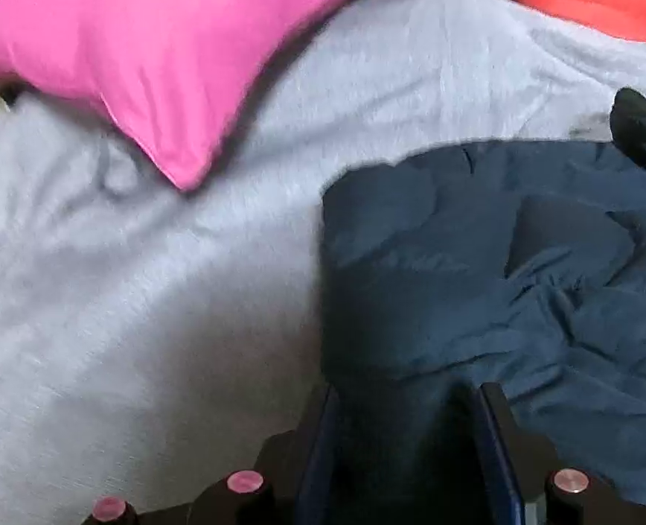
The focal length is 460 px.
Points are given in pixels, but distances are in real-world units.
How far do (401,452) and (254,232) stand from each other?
7.16 inches

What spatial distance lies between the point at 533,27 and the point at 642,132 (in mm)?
242

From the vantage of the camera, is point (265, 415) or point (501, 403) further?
point (265, 415)

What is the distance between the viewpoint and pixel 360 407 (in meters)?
0.137

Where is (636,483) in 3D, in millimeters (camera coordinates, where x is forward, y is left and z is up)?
(85, -77, -56)

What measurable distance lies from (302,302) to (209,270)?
64 millimetres

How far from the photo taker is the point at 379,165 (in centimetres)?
22.8

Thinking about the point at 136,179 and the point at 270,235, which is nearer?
the point at 270,235

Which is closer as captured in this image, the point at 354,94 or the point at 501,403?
the point at 501,403

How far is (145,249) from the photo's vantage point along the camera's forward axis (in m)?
0.268

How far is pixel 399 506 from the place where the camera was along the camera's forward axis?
4.45 inches

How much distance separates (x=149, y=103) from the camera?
0.860 ft

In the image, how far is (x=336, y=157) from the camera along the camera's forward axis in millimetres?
312

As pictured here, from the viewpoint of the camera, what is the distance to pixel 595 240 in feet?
0.528

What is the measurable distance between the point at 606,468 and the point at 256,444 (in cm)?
13.6

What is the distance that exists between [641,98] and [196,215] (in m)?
0.304

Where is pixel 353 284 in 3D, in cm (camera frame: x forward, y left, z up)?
(17.5, -1.2, -0.9)

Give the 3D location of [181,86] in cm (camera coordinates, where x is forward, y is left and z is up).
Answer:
(26.4, 9.2, 11.0)

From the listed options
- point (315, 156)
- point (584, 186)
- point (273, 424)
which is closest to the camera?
point (273, 424)

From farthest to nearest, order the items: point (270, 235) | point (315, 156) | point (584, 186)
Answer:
1. point (315, 156)
2. point (270, 235)
3. point (584, 186)

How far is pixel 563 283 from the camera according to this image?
14.7 cm

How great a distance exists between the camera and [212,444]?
0.183m

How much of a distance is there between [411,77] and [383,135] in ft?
0.240
